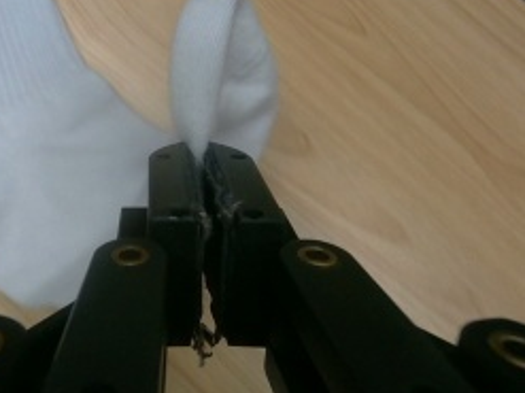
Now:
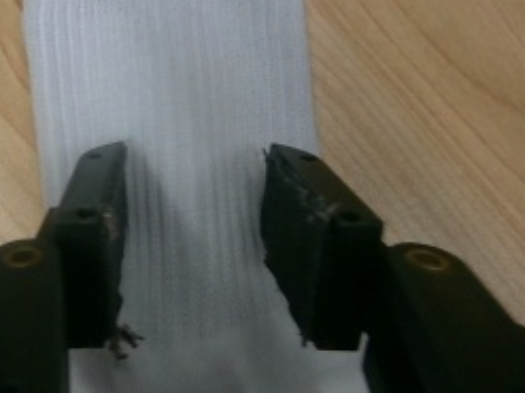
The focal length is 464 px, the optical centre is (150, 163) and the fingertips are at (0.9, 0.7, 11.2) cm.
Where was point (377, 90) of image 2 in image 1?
[135, 80]
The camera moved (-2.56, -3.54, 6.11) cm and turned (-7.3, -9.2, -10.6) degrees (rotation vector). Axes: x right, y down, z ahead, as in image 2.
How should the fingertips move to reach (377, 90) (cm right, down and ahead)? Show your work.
In image 1: (135, 80)
Lens distortion: small
With the camera's turn undone = (135, 80) rotated by (7.3, 9.2, 10.6) degrees = (232, 22)
Disparity in x = 232 - 377 = -145 px
Pixels from centre = 232 - 150 = 82 px
Depth = (focal length * move right - pixels from centre * move ahead) / disparity = (464 * (-2.56) - 82 * 6.11) / (-145) = (-1187.84 - 501.02) / (-145) = -1688.86 / (-145) = 11.6 cm
Right of the camera = (x - centre x) * depth / focal length = (377 - 150) * 11.6 / 464 = 5.7 cm
Down from the camera = (y - centre y) * depth / focal length = (90 - 163) * 11.6 / 464 = -1.8 cm
Offset = (right, down, depth) - fingertips = (5.7, -1.8, 11.6) - (0.9, 0.7, 11.2) = (4.8, -2.5, 0.4) cm
Is that point where the fingertips would close? no
